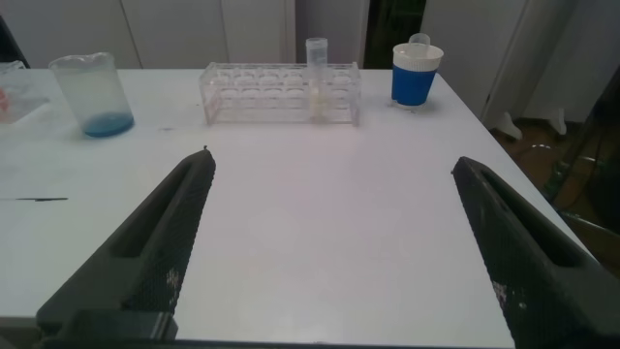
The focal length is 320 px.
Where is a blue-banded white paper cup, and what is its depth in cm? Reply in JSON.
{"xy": [414, 69], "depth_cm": 48.6}
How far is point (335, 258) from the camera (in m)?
0.301
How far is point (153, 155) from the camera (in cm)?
43.3
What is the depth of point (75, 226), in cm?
33.3
